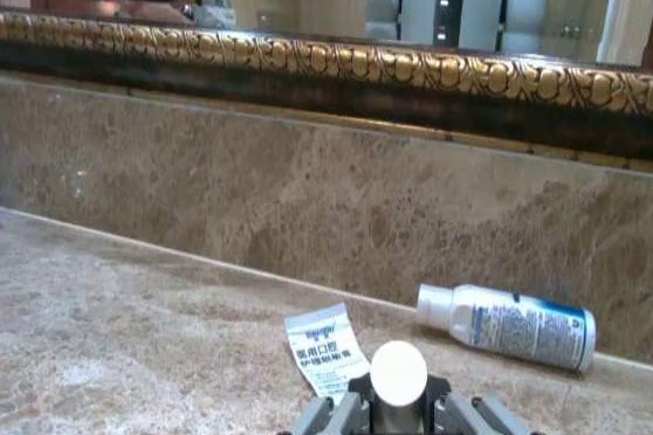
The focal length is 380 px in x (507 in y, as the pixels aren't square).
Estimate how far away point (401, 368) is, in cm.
19.6
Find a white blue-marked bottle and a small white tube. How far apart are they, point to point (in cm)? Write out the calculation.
White blue-marked bottle: pixel (509, 324), depth ≈ 30.6 cm
Small white tube: pixel (398, 373), depth ≈ 19.5 cm
Gap across the image ≈ 9.6 cm
Depth gap = 30.6 - 19.5 = 11.1 cm
Straight-line distance = sqrt(gap across the image^2 + depth gap^2) = sqrt(9.6^2 + 11.1^2) = 14.7 cm
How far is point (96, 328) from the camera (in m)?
0.28
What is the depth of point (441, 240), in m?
0.36
